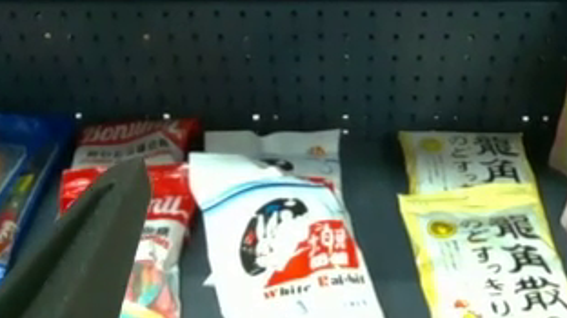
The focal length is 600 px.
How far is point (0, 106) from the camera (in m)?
0.602
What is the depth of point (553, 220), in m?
0.551
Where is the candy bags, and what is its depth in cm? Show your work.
Position in the image: (295, 264)
Edges: (212, 273), (356, 241)
Span in pixels = sqrt((356 - 212)**2 + (273 - 241)**2) = 148 px
Physical span ~ 11.5 cm
Depth = focal length * physical span / span in pixels = 600 * 11.5 / 148 = 46.6 cm
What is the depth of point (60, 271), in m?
0.094
